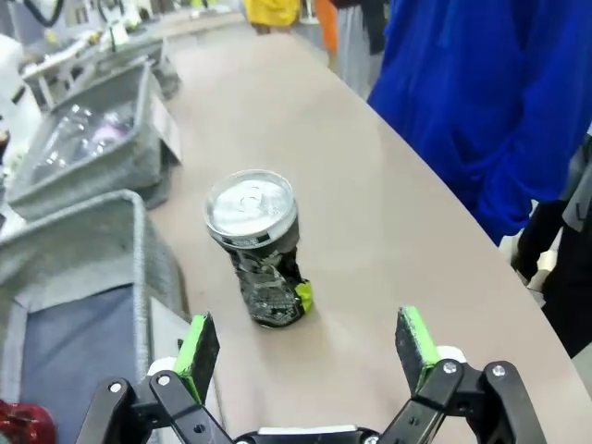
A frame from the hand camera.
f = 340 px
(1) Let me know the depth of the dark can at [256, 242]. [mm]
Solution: approx. 183 mm
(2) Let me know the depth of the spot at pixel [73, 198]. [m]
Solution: approx. 0.340 m
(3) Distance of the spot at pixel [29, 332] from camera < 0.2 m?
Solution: no
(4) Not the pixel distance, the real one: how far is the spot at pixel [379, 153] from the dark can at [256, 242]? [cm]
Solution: approx. 31.0 cm
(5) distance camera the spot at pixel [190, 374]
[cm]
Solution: approx. 10.7 cm
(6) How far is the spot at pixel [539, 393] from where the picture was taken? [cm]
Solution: approx. 20.1 cm
